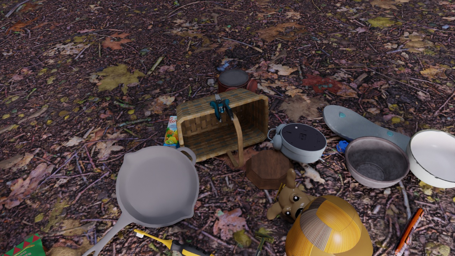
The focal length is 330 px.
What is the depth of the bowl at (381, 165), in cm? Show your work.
Opposite edges: (346, 162), (409, 162)
True span ≈ 15.5 cm
Span in the image = 409 - 346 = 63 px
Distance = focal length * true span / span in the image = 330 * 15.5 / 63 = 81.2 cm
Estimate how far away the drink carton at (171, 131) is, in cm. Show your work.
Opposite edges: (176, 115), (170, 146)
True span ≈ 9.0 cm
Span in the image = sqrt((176 - 170)^2 + (146 - 115)^2) = 32 px
Distance = focal length * true span / span in the image = 330 * 9.0 / 32 = 92.8 cm
